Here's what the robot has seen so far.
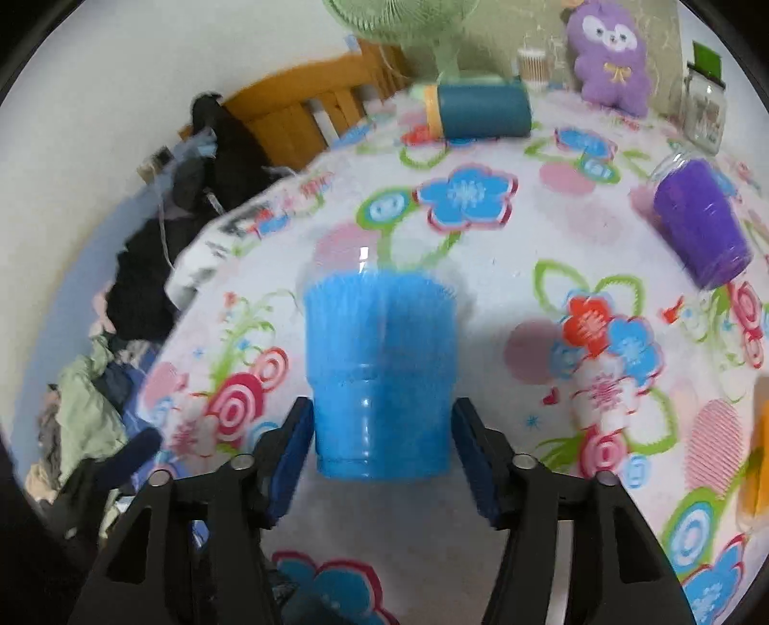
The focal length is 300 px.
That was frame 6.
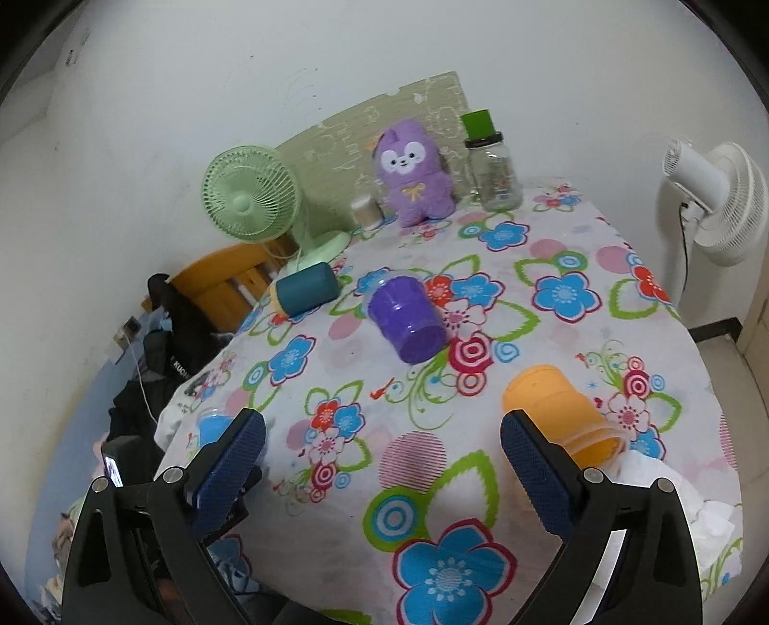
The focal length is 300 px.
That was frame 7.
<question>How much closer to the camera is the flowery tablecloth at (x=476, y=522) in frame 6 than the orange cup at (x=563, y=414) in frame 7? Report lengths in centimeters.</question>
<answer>3.0 cm</answer>
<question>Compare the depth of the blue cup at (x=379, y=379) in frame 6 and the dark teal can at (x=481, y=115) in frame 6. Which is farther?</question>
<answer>The dark teal can</answer>
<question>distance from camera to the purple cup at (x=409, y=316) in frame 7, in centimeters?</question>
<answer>28.2 cm</answer>
